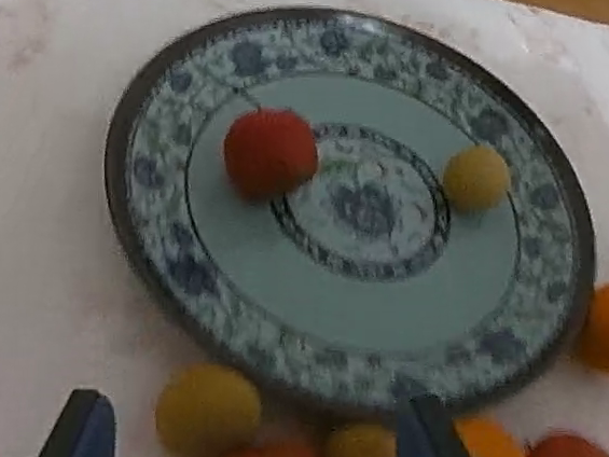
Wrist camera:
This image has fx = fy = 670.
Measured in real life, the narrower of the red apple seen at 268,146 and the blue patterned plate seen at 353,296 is the red apple.
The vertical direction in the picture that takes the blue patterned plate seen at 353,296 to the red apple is up.
